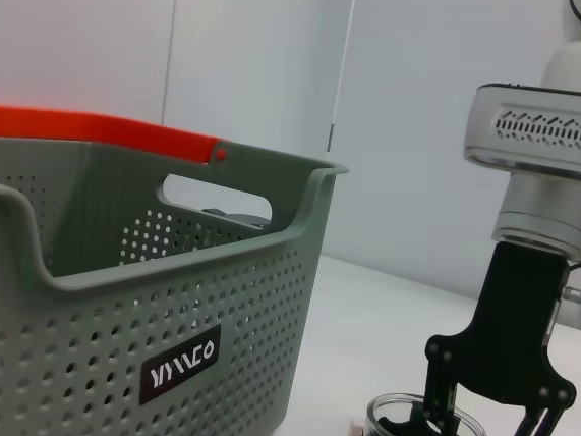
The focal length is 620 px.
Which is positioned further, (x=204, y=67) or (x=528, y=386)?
(x=204, y=67)

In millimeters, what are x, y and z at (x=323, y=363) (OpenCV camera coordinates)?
(30, 135, 578)

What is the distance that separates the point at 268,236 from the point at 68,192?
25.3cm

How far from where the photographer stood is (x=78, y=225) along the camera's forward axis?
1.744 ft

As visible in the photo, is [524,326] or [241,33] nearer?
[524,326]

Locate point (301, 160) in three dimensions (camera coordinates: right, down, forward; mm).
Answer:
(8, -42, 452)

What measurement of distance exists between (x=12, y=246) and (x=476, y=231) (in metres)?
0.77

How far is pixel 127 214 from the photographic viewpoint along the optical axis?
53.3cm

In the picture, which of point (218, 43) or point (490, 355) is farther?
point (218, 43)

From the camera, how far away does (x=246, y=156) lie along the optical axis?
19.05 inches

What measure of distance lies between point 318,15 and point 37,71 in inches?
18.17

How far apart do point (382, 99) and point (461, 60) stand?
122mm

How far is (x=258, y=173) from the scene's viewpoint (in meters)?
0.48

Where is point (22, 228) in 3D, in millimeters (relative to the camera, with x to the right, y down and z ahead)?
(-85, 3, 199)

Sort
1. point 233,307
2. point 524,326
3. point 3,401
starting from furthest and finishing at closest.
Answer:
point 524,326
point 233,307
point 3,401

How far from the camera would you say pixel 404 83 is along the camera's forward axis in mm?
902

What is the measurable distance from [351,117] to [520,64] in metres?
0.24

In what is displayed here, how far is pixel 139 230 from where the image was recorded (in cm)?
53.0

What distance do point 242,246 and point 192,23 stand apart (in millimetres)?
392

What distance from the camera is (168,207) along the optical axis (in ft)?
1.71

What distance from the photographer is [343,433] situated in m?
0.46

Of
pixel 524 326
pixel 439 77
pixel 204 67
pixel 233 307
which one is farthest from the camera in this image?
pixel 439 77

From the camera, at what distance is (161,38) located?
60.0 centimetres
